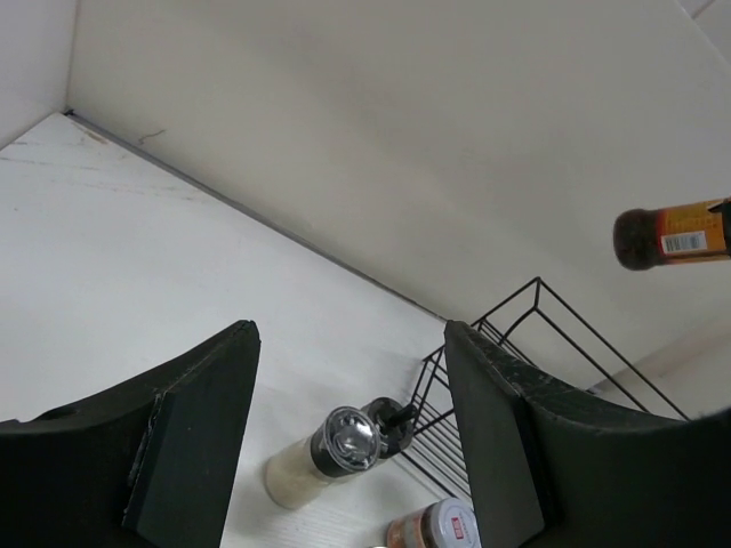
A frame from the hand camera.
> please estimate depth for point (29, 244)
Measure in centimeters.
I'd say 47.1cm.
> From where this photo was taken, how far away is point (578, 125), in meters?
Point (578, 125) sits about 0.608m away.
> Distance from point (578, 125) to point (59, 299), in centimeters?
66.7cm
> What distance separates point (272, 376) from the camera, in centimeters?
Approximately 55.6cm.
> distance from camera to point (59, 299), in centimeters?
Maybe 45.8cm.
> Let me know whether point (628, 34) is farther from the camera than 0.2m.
Yes.
